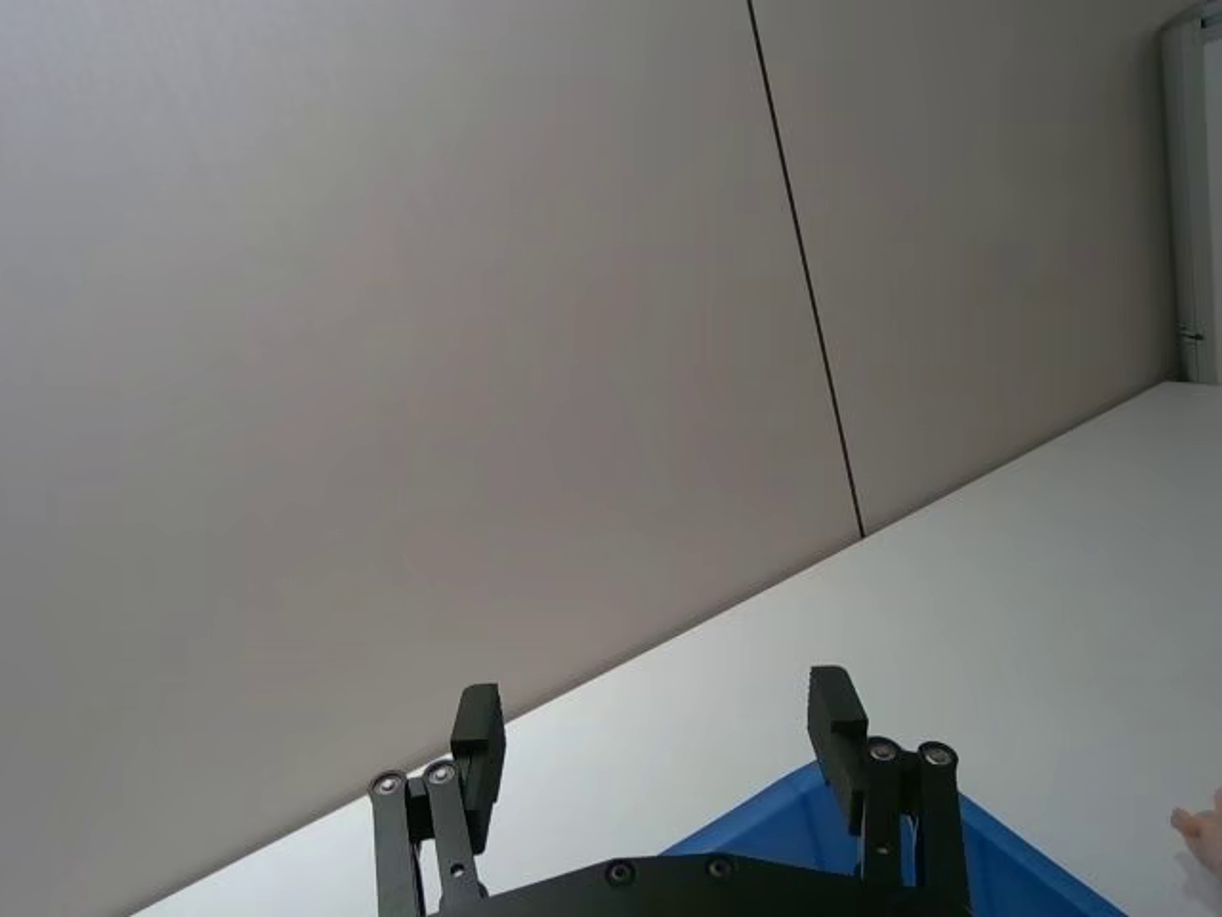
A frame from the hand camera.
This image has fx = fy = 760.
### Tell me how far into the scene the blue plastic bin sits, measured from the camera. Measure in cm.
About 33.0 cm.

